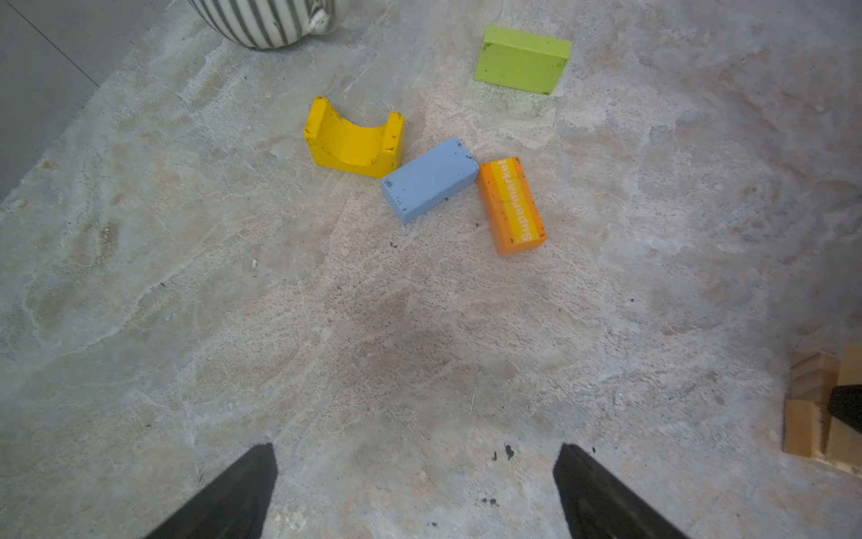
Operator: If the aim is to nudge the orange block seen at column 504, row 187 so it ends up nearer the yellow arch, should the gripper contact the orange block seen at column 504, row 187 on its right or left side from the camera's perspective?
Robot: Right.
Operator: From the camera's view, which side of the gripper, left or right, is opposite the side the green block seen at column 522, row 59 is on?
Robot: Left.
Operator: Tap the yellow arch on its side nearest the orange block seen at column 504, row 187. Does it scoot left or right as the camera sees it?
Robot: Left.
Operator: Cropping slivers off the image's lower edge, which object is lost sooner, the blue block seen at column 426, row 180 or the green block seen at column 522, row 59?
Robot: The blue block.
